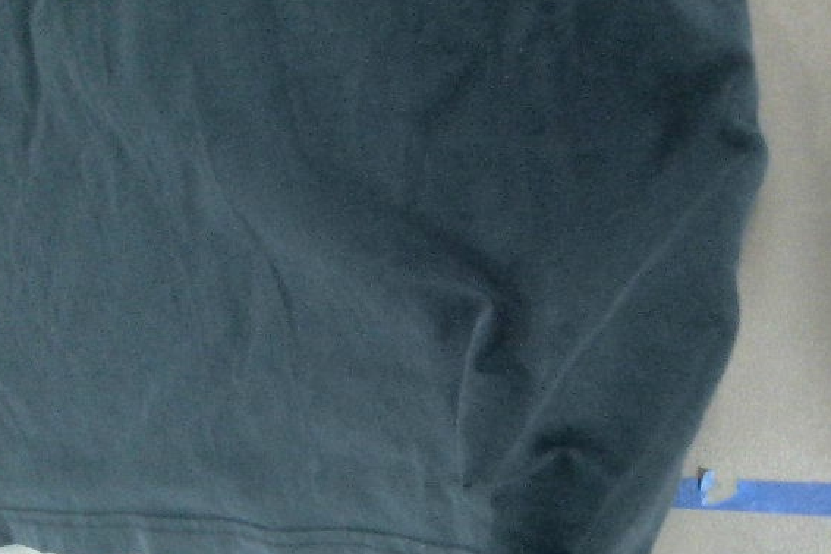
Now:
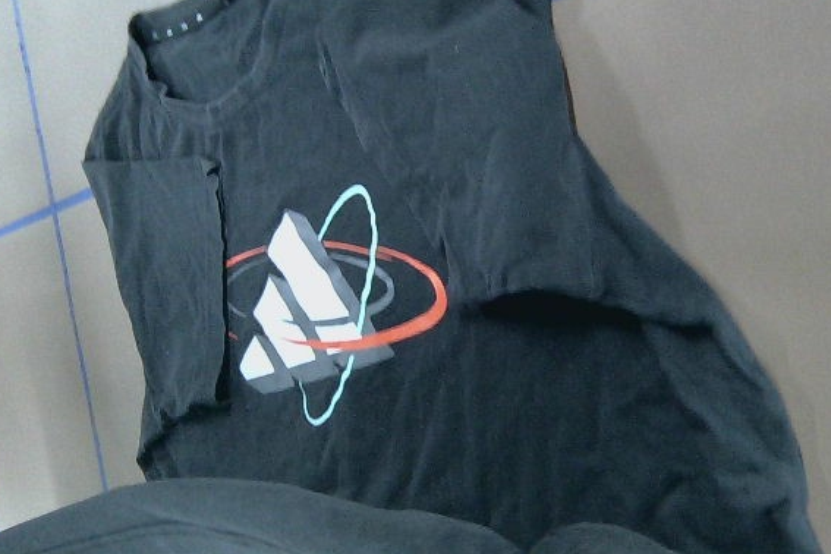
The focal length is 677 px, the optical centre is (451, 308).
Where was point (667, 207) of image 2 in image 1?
out of view
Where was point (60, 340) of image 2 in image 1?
out of view
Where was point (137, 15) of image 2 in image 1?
out of view
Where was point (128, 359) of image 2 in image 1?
out of view
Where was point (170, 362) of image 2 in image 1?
out of view
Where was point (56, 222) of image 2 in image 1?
out of view
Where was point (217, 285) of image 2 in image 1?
out of view
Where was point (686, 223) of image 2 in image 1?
out of view
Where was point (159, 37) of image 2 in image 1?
out of view
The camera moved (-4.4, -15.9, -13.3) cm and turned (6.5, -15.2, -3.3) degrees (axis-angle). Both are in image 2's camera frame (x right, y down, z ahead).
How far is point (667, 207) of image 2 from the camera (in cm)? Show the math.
Match in image 1: out of view, so can't triangulate
Depth by eye ~ 29.7 cm
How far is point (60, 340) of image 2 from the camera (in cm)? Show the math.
Match in image 1: out of view, so can't triangulate
Depth by eye ~ 71.9 cm
